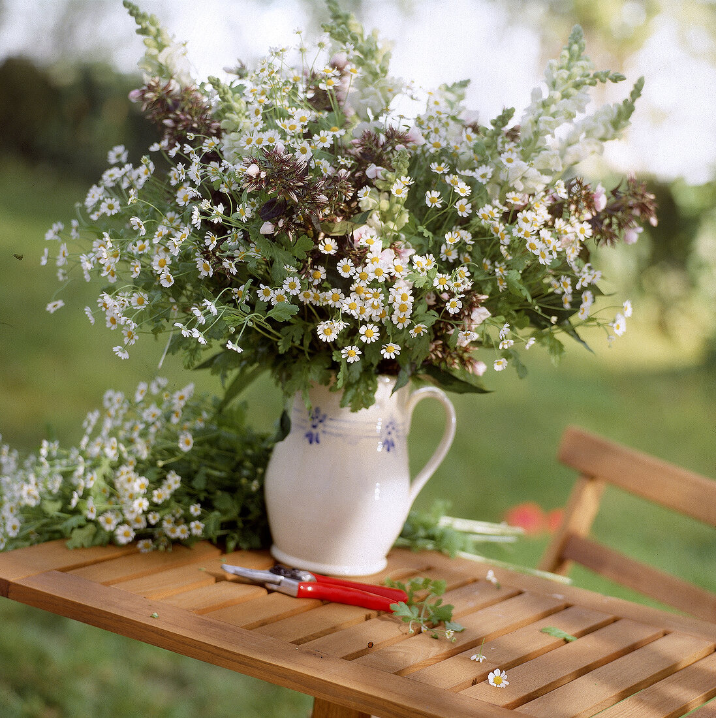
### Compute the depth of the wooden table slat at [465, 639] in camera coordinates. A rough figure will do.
I'd estimate 1.2 metres.

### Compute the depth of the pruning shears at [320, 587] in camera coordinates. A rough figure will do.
I'd estimate 1.2 metres.

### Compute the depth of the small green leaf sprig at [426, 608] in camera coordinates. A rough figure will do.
I'd estimate 1.2 metres.

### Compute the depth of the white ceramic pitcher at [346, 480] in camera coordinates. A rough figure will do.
I'd estimate 1.2 metres.

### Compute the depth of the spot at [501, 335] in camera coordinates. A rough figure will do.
I'd estimate 1.2 metres.

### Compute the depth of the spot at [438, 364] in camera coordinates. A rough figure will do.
I'd estimate 1.2 metres.

